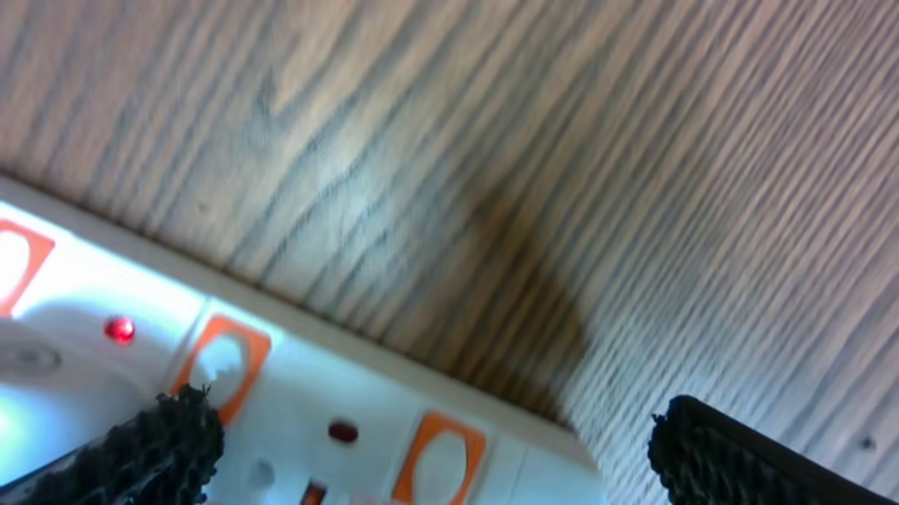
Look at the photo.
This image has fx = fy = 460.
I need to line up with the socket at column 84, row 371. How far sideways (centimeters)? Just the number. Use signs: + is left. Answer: +6.7
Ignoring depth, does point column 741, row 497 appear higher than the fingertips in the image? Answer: no
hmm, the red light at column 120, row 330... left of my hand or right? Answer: left
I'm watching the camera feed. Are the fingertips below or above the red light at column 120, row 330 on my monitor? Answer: below
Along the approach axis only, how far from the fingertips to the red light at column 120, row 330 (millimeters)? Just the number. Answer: 11
